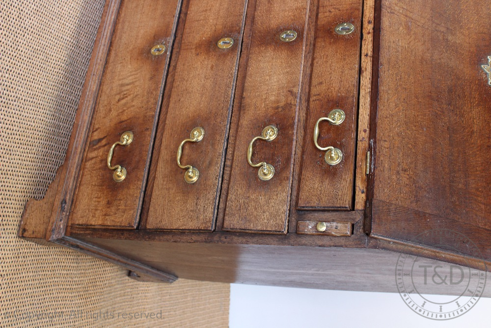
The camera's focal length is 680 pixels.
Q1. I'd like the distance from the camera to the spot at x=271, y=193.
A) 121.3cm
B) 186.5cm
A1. A)

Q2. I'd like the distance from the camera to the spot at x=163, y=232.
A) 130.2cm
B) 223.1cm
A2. A)

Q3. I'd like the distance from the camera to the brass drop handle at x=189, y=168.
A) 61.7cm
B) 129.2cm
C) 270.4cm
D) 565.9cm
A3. B)

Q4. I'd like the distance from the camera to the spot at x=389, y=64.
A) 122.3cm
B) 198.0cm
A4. A)

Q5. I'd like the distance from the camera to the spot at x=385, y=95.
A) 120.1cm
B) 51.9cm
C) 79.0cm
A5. A)

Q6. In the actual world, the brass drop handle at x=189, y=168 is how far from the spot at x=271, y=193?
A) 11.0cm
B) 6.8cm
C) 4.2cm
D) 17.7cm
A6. D)

